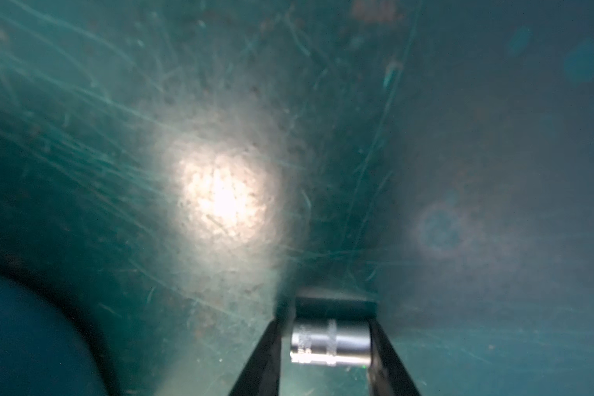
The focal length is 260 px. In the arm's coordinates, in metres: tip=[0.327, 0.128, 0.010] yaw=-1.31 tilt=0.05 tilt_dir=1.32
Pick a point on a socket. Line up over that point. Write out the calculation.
Socket: at (330, 341)
Going straight down, the gripper lands at: (326, 348)
Offset right in the image ≈ 0.001 m
Offset up in the image ≈ 0.011 m
Image right, in the arm's axes = (cos(yaw), sin(yaw)) = (cos(-1.31), sin(-1.31)) = (0.258, -0.966)
Image up, in the arm's axes = (-sin(yaw), cos(yaw)) = (0.966, 0.258)
Move = offset right × image right + offset up × image up = 0.001 × (0.258, -0.966) + 0.011 × (0.966, 0.258) = (0.011, 0.002) m
Target = tip + move = (0.327, 0.128) + (0.011, 0.002) = (0.338, 0.130) m
Length of the move = √(0.011² + 0.002²) = 0.011 m
Already lined up (within 0.02 m)? 0.011 < 0.02, so yes
